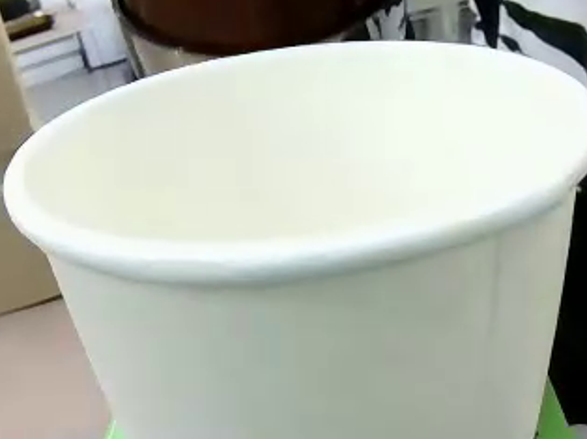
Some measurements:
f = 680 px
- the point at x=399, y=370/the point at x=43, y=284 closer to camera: The point at x=399, y=370.
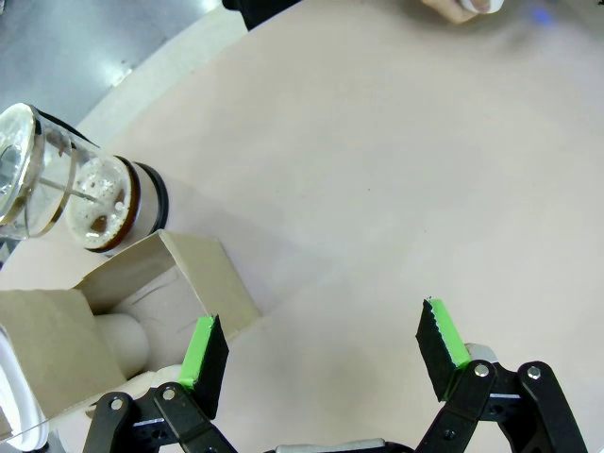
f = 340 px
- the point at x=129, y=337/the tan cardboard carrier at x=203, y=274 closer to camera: The tan cardboard carrier at x=203, y=274.
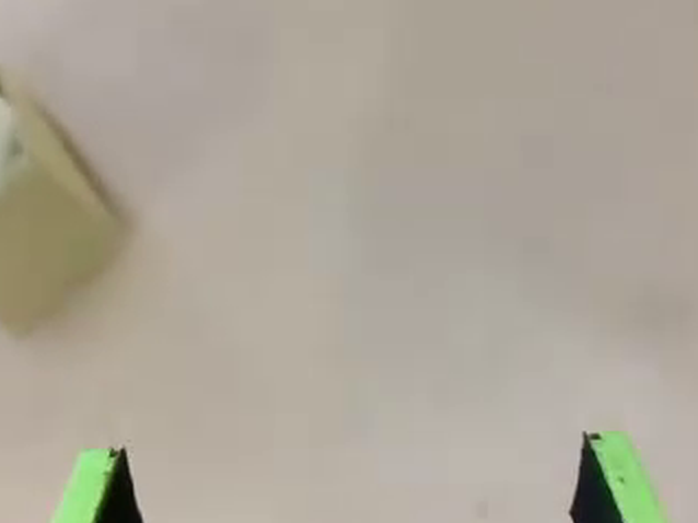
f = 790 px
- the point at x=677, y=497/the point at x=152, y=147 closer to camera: The point at x=677, y=497.
